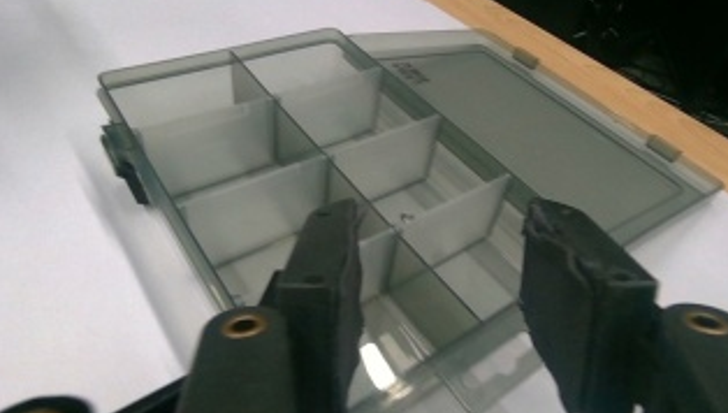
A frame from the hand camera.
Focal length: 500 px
Looking at this photo, what's the depth of the lid @ <557, 126>? (in centimetres)
Answer: 31.2 centimeters
Check: the spot at <318, 388> nearer than 5 centimeters to camera? (Y/N)
Answer: N
distance from the spot at <562, 247> to the lid @ <557, 126>? (in centimetres)
Answer: 25.4 centimeters
Say the depth of the spot at <562, 247>. (in centimetres)
Answer: 8.1 centimeters
Estimate the true distance between the spot at <499, 56> and the spot at <318, 388>. (in centimetres)
Answer: 34.3 centimeters
